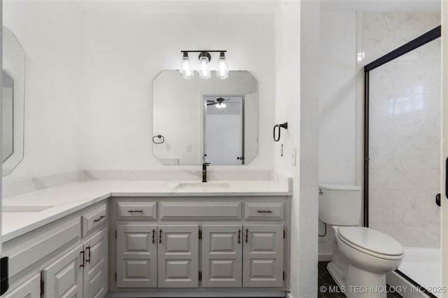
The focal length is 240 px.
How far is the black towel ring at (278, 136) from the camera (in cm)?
192.0
